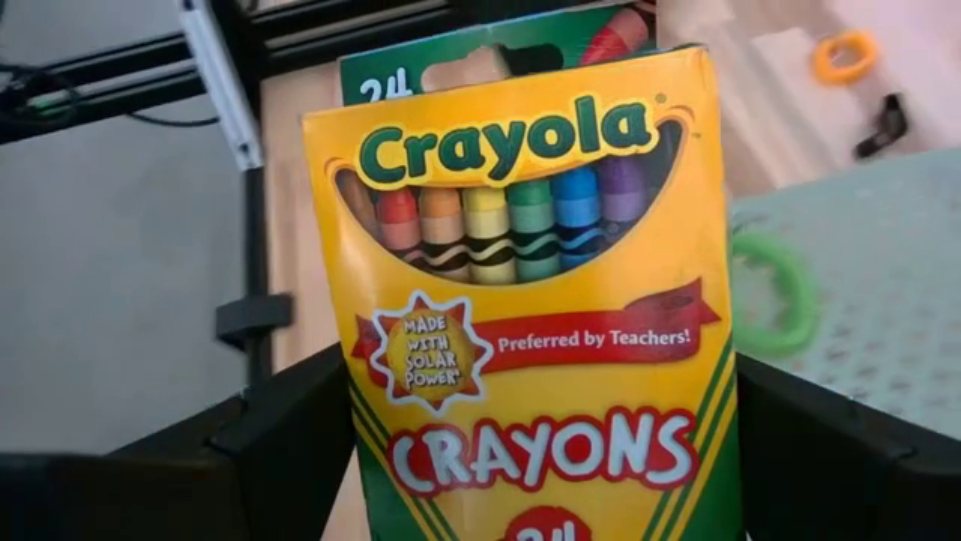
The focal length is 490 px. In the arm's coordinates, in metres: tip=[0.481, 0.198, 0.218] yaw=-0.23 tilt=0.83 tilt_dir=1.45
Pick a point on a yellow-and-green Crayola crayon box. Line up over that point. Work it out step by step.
Yellow-and-green Crayola crayon box: pixel (524, 301)
Where the gripper would land: (527, 355)
Offset right in the image ≈ 0.000 m
Offset up in the image ≈ -0.001 m
Image right, in the arm's axes = (cos(yaw), sin(yaw)) = (cos(-0.23), sin(-0.23)) = (0.974, -0.228)
Image up, in the arm's axes = (-sin(yaw), cos(yaw)) = (0.228, 0.974)
Move = offset right × image right + offset up × image up = 0.000 × (0.974, -0.228) + (-0.001) × (0.228, 0.974) = (0.000, -0.001) m
Target = tip + move = (0.481, 0.198) + (0.000, -0.001) = (0.481, 0.197) m
Length of the move = √(0.000² + (-0.001)²) = 0.001 m
Lined up before the move (within 0.02 m)? 0.001 < 0.02, so yes
